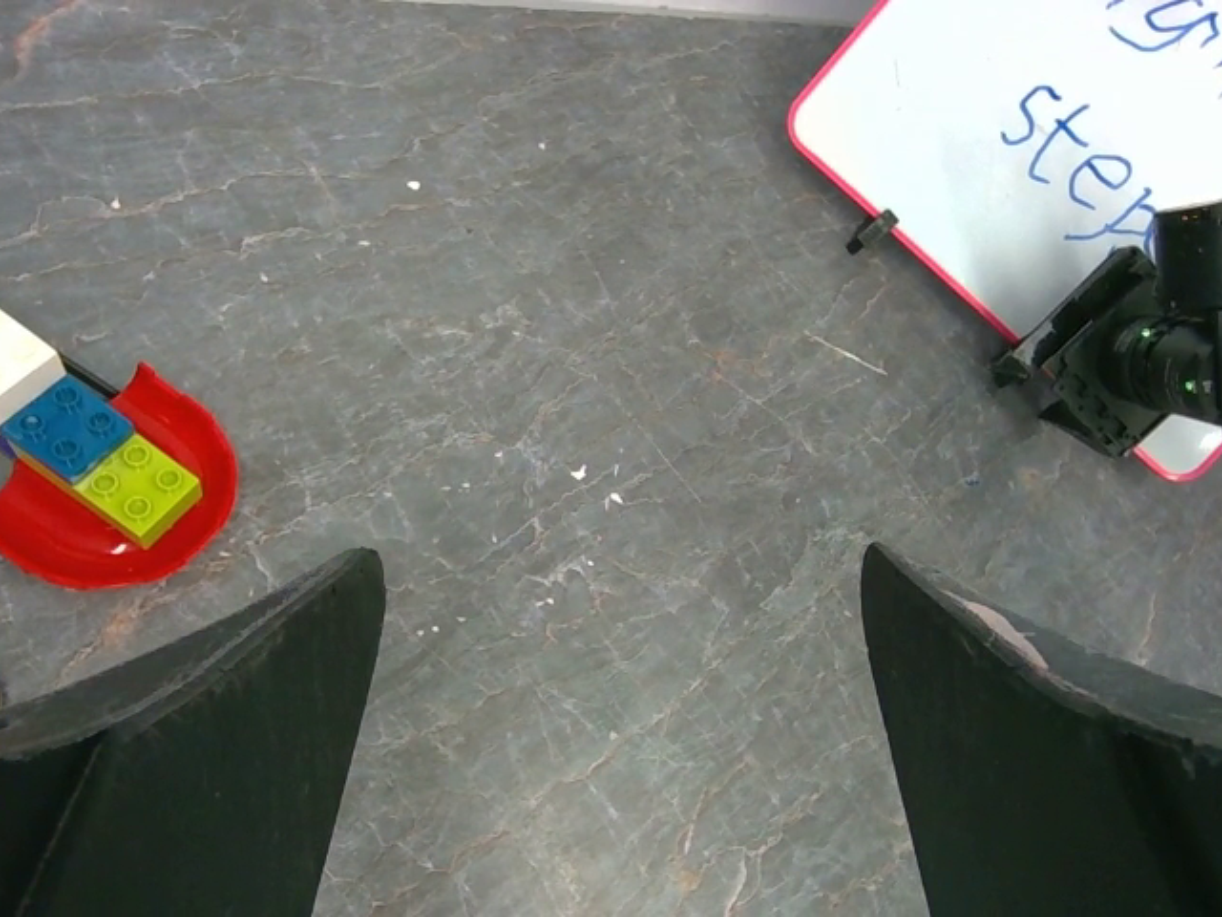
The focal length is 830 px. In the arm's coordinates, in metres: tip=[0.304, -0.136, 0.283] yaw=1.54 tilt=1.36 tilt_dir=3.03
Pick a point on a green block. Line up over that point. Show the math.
Green block: at (142, 488)
Where the gripper would land: (410, 749)
Offset right in the image ≈ -0.123 m
Offset up in the image ≈ 0.088 m
Image right, in the arm's axes = (cos(yaw), sin(yaw)) = (cos(1.54), sin(1.54)) = (0.031, 1.000)
Image up, in the arm's axes = (-sin(yaw), cos(yaw)) = (-1.000, 0.031)
Move = offset right · image right + offset up · image up = -0.123 · (0.031, 1.000) + 0.088 · (-1.000, 0.031) = (-0.092, -0.120) m
Goal = tip + move = (0.304, -0.136) + (-0.092, -0.120) = (0.212, -0.256) m
Distance to move = √((-0.092)² + (-0.120)²) = 0.151 m
Lined up before moving (within 0.02 m)? 0.151 ≥ 0.02, so no
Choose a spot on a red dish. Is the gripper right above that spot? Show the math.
Red dish: at (29, 524)
Where the gripper would land: (410, 749)
Offset right in the image ≈ -0.164 m
Offset up in the image ≈ 0.077 m
Image right, in the arm's axes = (cos(yaw), sin(yaw)) = (cos(1.54), sin(1.54)) = (0.031, 1.000)
Image up, in the arm's axes = (-sin(yaw), cos(yaw)) = (-1.000, 0.031)
Move = offset right · image right + offset up · image up = -0.164 · (0.031, 1.000) + 0.077 · (-1.000, 0.031) = (-0.082, -0.162) m
Goal = tip + move = (0.304, -0.136) + (-0.082, -0.162) = (0.222, -0.298) m
Distance to move = √((-0.082)² + (-0.162)²) = 0.182 m
Lined up (within 0.02 m)? 0.182 ≥ 0.02, so no
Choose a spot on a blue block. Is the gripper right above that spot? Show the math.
Blue block: at (67, 428)
Where the gripper would land: (410, 749)
Offset right in the image ≈ -0.152 m
Offset up in the image ≈ 0.105 m
Image right, in the arm's axes = (cos(yaw), sin(yaw)) = (cos(1.54), sin(1.54)) = (0.031, 1.000)
Image up, in the arm's axes = (-sin(yaw), cos(yaw)) = (-1.000, 0.031)
Move = offset right · image right + offset up · image up = -0.152 · (0.031, 1.000) + 0.105 · (-1.000, 0.031) = (-0.110, -0.149) m
Goal = tip + move = (0.304, -0.136) + (-0.110, -0.149) = (0.194, -0.285) m
Distance to move = √((-0.110)² + (-0.149)²) = 0.185 m
Lined up (within 0.02 m)? 0.185 ≥ 0.02, so no
